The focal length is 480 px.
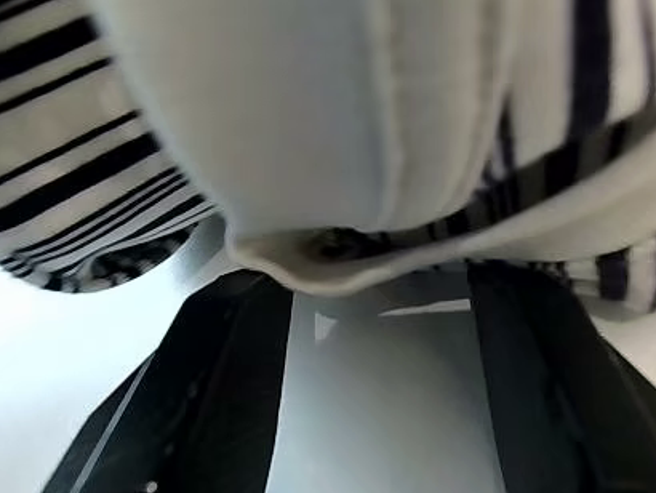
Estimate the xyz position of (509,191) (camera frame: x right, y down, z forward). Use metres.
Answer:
(0.024, -0.007, 0.061)

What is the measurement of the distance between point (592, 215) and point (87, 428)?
6.9 centimetres

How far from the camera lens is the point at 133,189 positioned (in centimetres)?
8.3

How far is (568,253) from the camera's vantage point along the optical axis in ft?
0.218

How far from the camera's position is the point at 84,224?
0.289ft

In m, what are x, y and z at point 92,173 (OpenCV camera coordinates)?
(-0.036, -0.011, 0.080)

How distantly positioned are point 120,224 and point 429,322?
0.199 ft

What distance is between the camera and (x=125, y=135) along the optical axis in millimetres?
77

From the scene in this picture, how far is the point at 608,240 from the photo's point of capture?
63mm

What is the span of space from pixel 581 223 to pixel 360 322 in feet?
0.182

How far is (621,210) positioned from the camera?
0.192 ft

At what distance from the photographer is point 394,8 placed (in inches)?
1.90

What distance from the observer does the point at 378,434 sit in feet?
0.298

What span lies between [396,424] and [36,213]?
70 mm

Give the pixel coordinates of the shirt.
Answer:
(357, 68)
